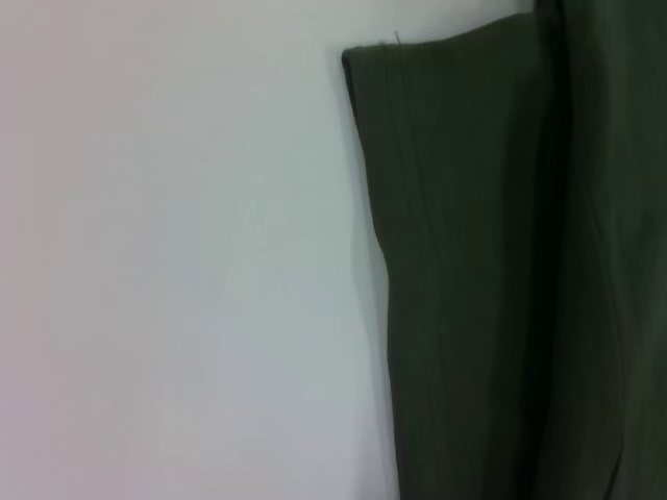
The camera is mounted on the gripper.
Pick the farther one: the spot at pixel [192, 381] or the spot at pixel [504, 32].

The spot at pixel [504, 32] is further.

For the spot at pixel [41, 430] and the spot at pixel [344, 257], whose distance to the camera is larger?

The spot at pixel [344, 257] is more distant.

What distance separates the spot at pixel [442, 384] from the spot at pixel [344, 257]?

I get 5.2 centimeters.

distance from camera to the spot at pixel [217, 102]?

19.3 centimeters or so.

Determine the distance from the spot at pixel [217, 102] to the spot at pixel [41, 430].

I'd say 10.4 centimeters.

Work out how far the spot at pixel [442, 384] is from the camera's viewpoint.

It's about 20.5 centimeters away.

